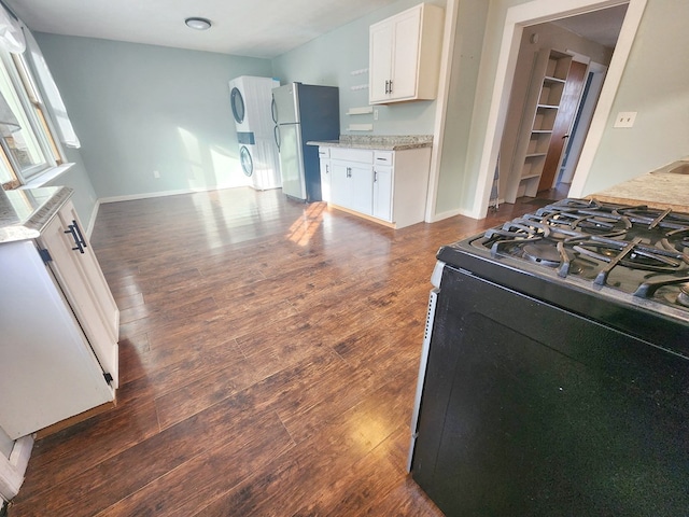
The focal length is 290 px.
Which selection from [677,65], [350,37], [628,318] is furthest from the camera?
[350,37]

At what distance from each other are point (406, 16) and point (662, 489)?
347cm

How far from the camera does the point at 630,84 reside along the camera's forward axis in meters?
2.18

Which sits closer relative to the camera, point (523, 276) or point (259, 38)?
point (523, 276)

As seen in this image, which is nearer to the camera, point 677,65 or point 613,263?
point 613,263

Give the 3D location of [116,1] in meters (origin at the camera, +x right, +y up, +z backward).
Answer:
(-2.32, 2.62, -2.92)

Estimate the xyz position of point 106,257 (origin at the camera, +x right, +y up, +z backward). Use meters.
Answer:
(-2.23, 0.01, -2.68)

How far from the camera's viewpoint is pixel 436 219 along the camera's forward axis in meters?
3.52

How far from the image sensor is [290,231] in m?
3.26

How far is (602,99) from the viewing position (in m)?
2.34

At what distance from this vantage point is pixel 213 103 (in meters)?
5.08

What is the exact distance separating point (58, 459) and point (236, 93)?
539 cm

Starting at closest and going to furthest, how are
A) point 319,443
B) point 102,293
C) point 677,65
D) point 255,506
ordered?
1. point 255,506
2. point 319,443
3. point 102,293
4. point 677,65

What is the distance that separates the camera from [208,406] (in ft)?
4.06

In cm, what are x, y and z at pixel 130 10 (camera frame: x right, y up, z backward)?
(-234, 272, -314)

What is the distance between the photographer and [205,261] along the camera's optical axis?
2559 millimetres

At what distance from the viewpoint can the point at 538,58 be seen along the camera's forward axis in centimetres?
364

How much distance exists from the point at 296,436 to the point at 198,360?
70 cm

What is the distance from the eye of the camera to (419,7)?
258cm

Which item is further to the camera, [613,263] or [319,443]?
[319,443]

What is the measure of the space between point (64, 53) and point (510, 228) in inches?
237

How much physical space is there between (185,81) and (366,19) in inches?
126

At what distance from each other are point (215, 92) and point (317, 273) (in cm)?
458
